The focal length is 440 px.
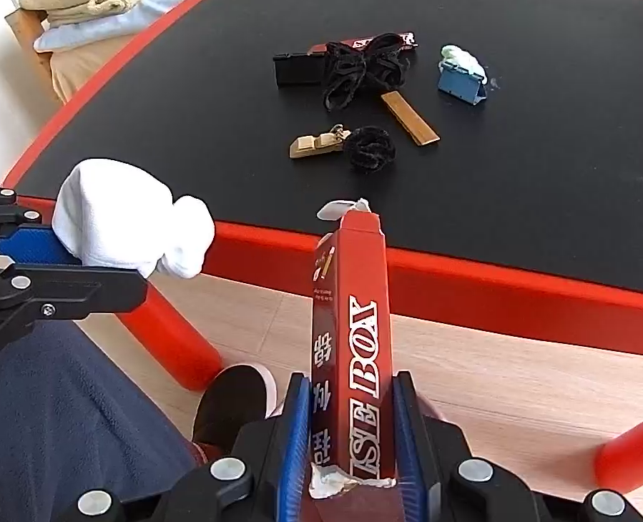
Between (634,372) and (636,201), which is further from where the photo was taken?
(634,372)

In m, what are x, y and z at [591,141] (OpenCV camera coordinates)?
(0.162, -0.074, 0.224)

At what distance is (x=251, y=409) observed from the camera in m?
0.62

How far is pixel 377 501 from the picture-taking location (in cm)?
51.7

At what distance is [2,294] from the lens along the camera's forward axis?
0.11 m

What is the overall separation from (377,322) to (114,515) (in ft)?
0.28

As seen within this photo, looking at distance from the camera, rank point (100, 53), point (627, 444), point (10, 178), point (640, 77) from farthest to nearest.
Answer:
point (100, 53), point (627, 444), point (10, 178), point (640, 77)

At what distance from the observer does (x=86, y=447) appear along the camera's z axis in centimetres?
25.7

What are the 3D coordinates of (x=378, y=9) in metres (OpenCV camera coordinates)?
(0.052, -0.245, 0.377)

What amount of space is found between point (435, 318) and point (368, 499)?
41.5 centimetres

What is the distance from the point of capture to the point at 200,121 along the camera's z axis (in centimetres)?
31.0

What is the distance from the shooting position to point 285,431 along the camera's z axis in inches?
3.51

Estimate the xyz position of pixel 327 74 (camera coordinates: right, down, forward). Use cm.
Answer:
(0.3, -12.7, 28.2)

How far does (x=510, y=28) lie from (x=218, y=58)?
264 mm

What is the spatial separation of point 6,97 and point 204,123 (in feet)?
4.70

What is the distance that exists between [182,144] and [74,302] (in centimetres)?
19.4

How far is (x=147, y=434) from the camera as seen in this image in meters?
0.34

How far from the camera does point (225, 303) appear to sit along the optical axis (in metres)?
0.79

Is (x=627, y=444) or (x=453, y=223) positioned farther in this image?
(x=627, y=444)

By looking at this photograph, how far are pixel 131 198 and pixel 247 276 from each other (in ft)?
0.40

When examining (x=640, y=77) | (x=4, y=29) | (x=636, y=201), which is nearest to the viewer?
(x=636, y=201)

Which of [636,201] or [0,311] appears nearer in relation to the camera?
[0,311]

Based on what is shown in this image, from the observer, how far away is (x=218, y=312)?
0.78 metres
